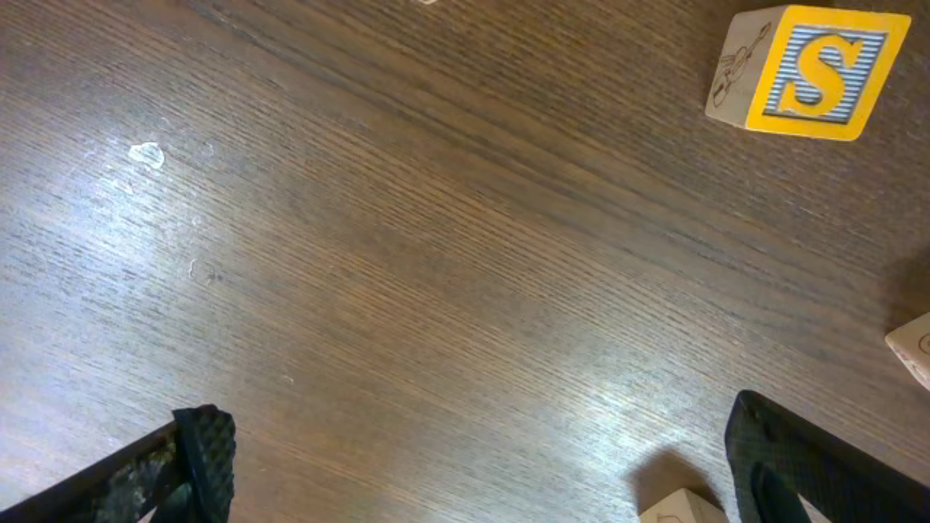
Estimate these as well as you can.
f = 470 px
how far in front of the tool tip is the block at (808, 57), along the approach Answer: 5.8 centimeters
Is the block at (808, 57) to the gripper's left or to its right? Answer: right
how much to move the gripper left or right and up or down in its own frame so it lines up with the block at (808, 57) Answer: right by 8.7 centimeters, up by 6.7 centimeters
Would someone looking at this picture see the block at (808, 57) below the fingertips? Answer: no
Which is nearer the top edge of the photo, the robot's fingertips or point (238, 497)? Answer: the robot's fingertips
